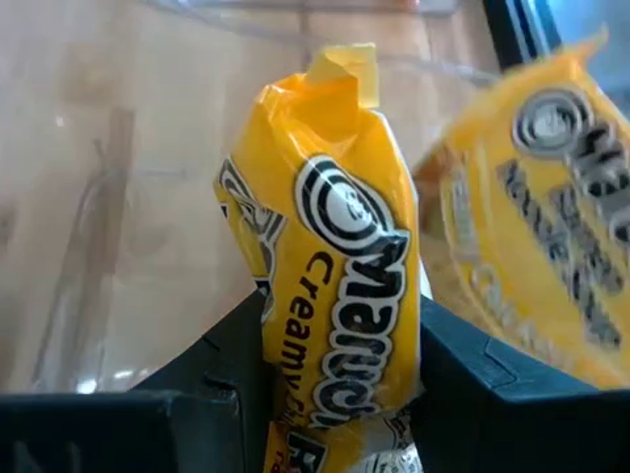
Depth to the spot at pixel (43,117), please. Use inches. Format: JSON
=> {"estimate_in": 8.2}
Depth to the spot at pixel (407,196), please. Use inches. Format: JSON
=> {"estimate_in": 2.7}
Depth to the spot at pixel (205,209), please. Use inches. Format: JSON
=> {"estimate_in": 8.4}
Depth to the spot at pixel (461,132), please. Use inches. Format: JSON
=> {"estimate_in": 5.9}
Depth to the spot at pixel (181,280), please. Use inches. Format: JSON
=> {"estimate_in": 7.8}
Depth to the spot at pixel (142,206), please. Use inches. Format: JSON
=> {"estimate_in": 8.1}
